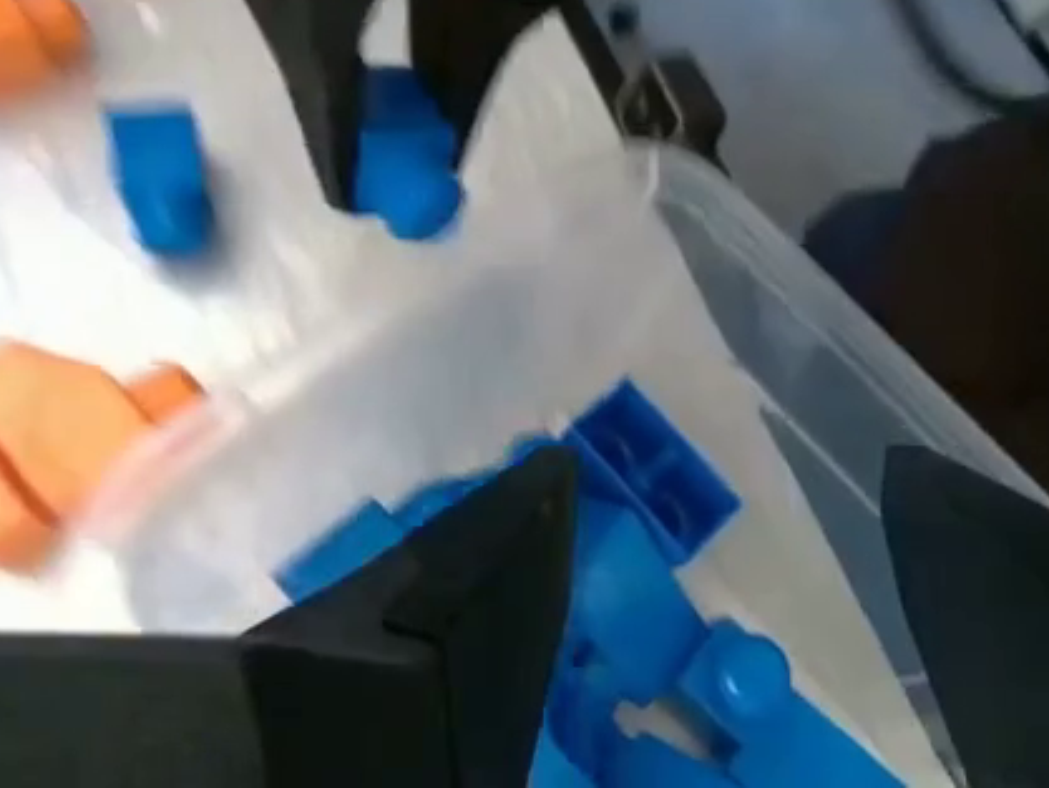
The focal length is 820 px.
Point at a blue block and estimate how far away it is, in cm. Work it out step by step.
Pixel: (157, 157)
Endpoints: (148, 108), (175, 256)
Apparent span = √((175 - 148)² + (256 - 108)²) = 150 px
Physical span ≈ 6.1 cm
Distance = focal length × physical span / apparent span = 820 × 6.1 / 150 = 33.3 cm
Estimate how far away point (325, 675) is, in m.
0.042
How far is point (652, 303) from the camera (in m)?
0.391
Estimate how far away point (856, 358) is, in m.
0.228
